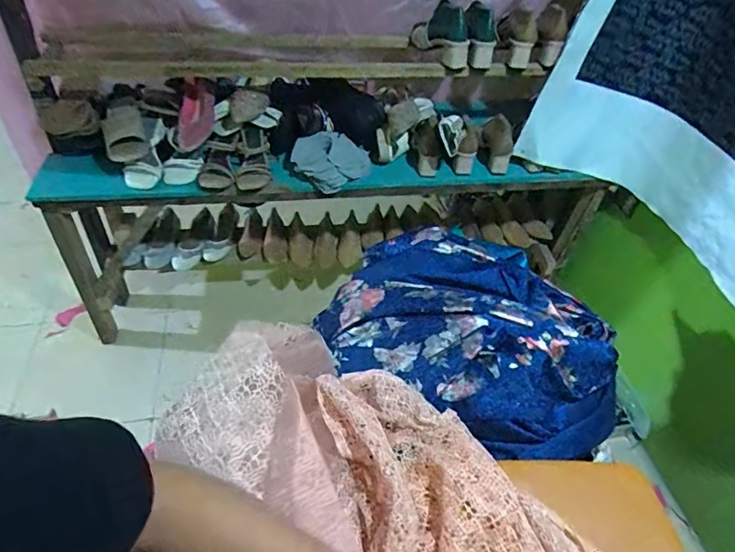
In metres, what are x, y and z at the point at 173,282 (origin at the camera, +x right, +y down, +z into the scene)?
(-0.709, 0.023, 1.715)

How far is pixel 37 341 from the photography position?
5.074ft

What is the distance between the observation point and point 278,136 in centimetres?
131.4

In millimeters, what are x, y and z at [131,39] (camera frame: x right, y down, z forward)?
(-575, -577, 1147)

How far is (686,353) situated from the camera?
1297mm

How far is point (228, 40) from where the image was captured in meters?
1.19

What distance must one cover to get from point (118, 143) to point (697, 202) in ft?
4.57

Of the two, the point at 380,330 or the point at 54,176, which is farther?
the point at 54,176

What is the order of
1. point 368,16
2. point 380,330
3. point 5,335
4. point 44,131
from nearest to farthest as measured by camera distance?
point 380,330 < point 44,131 < point 368,16 < point 5,335

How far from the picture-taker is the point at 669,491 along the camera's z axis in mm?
1324

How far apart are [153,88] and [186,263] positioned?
1.662 feet

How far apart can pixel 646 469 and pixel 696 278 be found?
582mm

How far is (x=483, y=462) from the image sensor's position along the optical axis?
61.4cm

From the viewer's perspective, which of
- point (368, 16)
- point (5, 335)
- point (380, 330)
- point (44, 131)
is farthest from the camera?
point (5, 335)

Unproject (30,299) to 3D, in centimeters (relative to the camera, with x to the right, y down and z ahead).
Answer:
(-114.9, 8.2, 160.1)

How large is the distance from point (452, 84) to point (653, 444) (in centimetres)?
125.6

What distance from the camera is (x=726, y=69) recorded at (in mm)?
1049

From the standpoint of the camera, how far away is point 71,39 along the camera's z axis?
1.11 m

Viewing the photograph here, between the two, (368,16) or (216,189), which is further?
(368,16)

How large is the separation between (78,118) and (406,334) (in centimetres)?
91.3

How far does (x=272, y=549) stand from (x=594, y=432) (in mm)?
636

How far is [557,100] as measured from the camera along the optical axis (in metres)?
1.20
